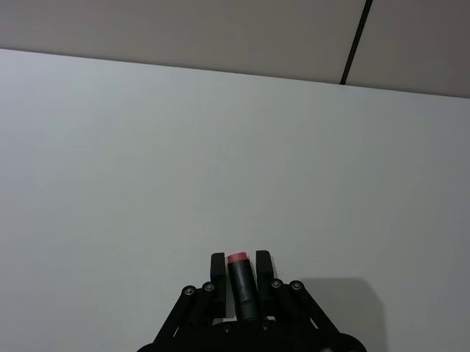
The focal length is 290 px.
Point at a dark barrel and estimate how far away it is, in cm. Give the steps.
Position in the image: (242, 287)
Endpoints: (232, 289), (255, 285)
Size in pixels = √((255 - 232)² + (289 - 285)²) = 23 px
True size ≈ 1.2 cm
Depth = focal length × true size / size in pixels = 290 × 1.2 / 23 = 15.1 cm
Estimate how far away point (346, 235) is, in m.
0.196
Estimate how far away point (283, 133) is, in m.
0.241
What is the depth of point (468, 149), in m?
0.223
